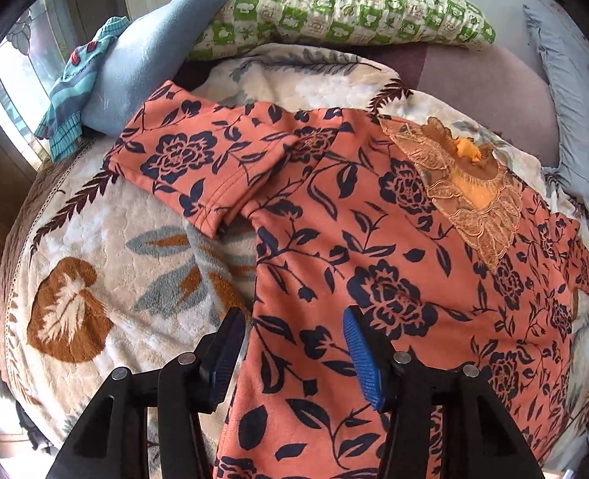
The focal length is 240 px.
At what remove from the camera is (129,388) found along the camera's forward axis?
0.054 metres

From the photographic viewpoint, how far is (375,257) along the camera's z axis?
0.641 feet

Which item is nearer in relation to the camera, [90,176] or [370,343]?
[370,343]

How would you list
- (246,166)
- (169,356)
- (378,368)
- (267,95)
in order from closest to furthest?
1. (378,368)
2. (169,356)
3. (246,166)
4. (267,95)

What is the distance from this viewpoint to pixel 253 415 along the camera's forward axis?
120 mm

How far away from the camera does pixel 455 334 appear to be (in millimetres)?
169

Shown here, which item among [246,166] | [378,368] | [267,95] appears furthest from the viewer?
[267,95]

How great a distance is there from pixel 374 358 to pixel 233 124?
0.765ft

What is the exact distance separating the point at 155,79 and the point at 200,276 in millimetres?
272

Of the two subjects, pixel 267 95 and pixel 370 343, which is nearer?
pixel 370 343

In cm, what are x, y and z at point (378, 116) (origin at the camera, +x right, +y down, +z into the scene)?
(10.9, -16.0, 28.0)

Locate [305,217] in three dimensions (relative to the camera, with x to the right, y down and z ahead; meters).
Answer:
(0.009, -0.018, 0.207)

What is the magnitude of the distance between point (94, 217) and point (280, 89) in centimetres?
30.1

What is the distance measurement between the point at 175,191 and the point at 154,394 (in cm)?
17.9

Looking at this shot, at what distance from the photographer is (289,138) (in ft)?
0.674

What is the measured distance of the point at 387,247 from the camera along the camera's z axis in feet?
0.661

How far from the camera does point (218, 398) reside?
6.6cm

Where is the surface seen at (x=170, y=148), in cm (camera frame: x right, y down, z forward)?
(-12.6, -9.3, 21.6)

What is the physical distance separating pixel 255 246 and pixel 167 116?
0.622ft

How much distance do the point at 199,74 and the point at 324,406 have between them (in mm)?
447

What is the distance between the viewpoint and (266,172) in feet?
0.652

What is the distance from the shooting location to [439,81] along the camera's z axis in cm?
36.8

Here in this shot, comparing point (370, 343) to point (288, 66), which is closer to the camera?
point (370, 343)
